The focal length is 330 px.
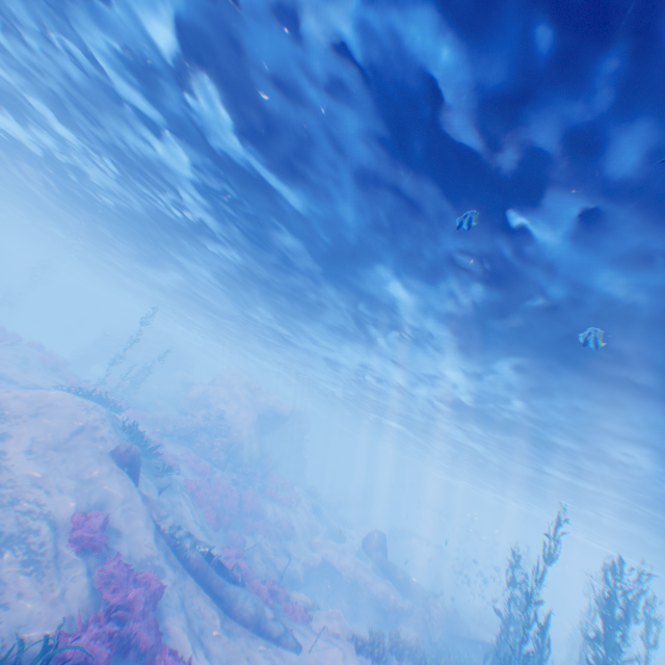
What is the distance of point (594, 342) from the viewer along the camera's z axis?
7.61m

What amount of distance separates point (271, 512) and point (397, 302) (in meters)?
20.2

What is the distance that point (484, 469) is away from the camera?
34.3m

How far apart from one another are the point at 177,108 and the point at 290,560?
2616 cm

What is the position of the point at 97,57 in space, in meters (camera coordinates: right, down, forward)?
(-6.92, -8.08, 9.77)

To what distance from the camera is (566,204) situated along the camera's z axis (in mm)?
6797

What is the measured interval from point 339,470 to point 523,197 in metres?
70.1

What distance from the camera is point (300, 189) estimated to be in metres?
10.4

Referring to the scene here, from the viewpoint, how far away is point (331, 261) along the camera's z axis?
13289mm

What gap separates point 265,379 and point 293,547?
38.8 m

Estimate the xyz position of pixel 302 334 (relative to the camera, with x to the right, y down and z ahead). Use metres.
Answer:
(-2.15, 0.11, 24.11)

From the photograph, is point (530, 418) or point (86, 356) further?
point (86, 356)

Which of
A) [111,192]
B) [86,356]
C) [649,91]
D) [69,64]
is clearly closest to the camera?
[649,91]

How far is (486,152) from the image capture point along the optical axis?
668cm

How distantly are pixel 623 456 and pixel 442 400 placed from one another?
905cm

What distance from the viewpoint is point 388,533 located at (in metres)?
38.3

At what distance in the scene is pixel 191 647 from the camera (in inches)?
371

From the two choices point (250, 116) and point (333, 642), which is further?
point (333, 642)

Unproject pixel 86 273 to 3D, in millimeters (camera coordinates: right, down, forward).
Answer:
(-40741, -9733, 55125)

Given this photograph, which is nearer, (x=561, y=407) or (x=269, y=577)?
(x=561, y=407)

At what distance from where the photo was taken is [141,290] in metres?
42.4

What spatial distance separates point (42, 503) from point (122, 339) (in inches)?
1495

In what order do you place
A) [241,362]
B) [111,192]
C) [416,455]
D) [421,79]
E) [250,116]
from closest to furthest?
1. [421,79]
2. [250,116]
3. [111,192]
4. [416,455]
5. [241,362]
